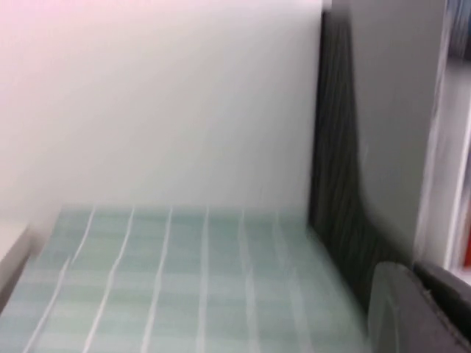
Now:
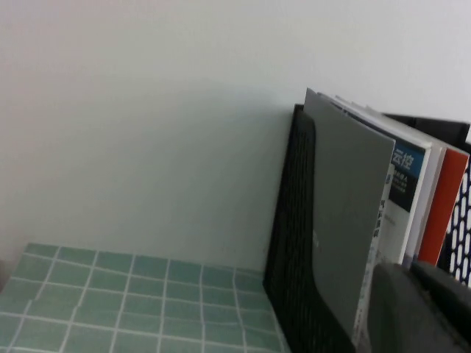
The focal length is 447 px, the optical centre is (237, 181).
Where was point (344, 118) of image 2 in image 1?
out of view
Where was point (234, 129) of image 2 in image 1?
[257, 54]
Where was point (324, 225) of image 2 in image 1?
[369, 129]
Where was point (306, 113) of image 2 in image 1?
[335, 16]
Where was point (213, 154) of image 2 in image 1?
[237, 84]
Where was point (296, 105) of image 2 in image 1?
[323, 14]
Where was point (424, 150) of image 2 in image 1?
out of view
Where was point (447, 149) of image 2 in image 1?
out of view
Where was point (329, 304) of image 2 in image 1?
[385, 212]
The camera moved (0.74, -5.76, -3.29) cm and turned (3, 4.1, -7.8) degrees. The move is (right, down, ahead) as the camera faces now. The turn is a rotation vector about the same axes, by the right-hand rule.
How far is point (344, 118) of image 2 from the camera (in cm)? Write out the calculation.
Match in image 1: out of view, so can't triangulate
Depth by eye ≈ 43.3 cm
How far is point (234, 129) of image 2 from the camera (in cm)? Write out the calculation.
Match in image 1: (257, 54)
Lens distortion: small
Corrected for the turn = (257, 54) rotated by (-3, -4.1, 7.8) degrees = (240, 81)
Disparity in y = 81 − 129 = -48 px
Pixels from centre = 81 − 181 = -100 px
Depth = (focal length × move down − pixels from centre × move ahead) ÷ disparity = (447 × (-5.76) − (-100) × (-3.29)) ÷ (-48) = (-2574.72 − 329) ÷ (-48) = -2903.72 ÷ (-48) = 60.5 cm
